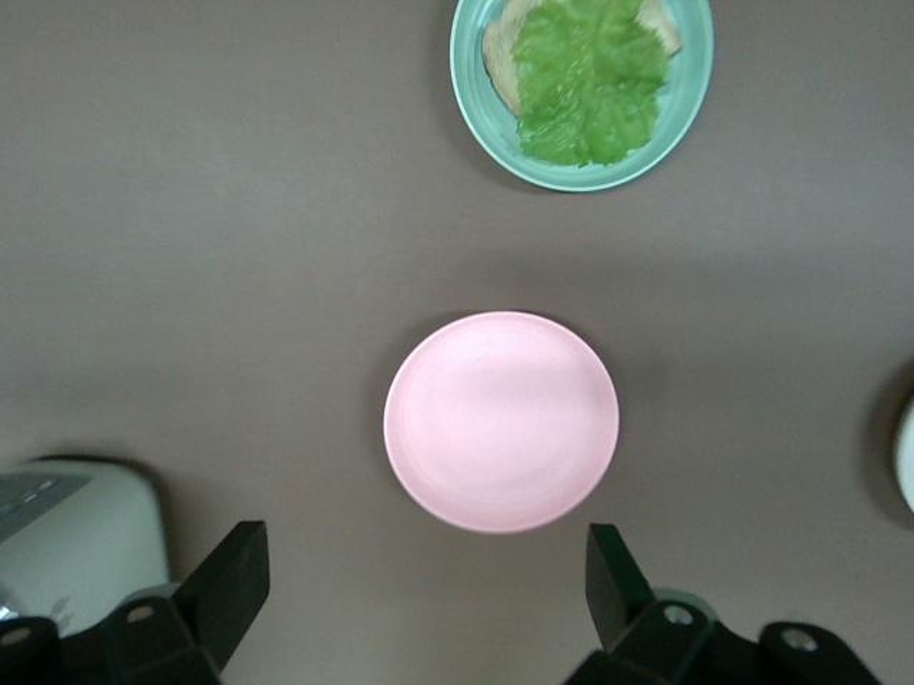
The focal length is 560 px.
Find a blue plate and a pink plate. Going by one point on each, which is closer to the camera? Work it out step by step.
Blue plate: at (490, 120), depth ≈ 43.8 cm
Pink plate: at (503, 407), depth ≈ 48.7 cm
Comparison: 43.8 < 48.7
Closer to the camera: blue plate
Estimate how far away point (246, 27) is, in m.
0.429
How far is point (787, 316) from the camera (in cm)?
48.7
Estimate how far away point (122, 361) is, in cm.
47.5
